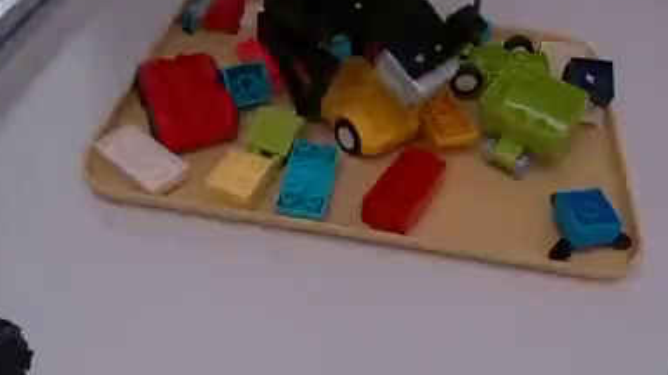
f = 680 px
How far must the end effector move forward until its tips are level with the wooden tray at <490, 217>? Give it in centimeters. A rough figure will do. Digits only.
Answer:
31
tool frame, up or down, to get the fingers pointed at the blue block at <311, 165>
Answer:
down
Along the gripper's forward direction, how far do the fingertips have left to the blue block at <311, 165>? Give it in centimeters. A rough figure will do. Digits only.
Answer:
33
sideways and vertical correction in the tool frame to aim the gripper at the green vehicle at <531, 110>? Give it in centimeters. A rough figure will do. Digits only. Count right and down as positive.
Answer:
(13, 15)
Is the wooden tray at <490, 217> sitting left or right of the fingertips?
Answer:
right
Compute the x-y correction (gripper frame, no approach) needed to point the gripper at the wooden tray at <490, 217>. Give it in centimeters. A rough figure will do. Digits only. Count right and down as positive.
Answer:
(9, 20)
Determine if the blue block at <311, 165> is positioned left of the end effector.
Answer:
yes
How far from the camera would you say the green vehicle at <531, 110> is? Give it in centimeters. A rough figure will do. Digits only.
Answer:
50
